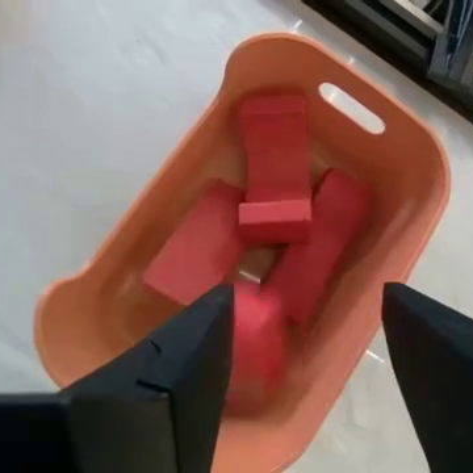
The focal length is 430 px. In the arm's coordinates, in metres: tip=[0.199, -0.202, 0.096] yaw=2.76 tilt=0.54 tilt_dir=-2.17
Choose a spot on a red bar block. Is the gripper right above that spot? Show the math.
Red bar block: at (259, 342)
Going straight down, the gripper lands at: (279, 306)
Error right in the picture: about -0.009 m
Error up in the picture: about -0.015 m
Picture right, in the arm's axes = (cos(yaw), sin(yaw)) = (cos(2.76), sin(2.76)) = (-0.928, 0.372)
Picture up, in the arm's axes = (-sin(yaw), cos(yaw)) = (-0.372, -0.928)
Move = error right * picture right + error up * picture up = -0.009 * (-0.928, 0.372) + (-0.015) * (-0.372, -0.928) = (0.014, 0.011) m
Goal = tip + move = (0.199, -0.202) + (0.014, 0.011) = (0.213, -0.191) m
Distance to move = sqrt(0.014^2 + 0.011^2) = 0.018 m
Lined up (within 0.02 m)? 0.018 < 0.02, so yes
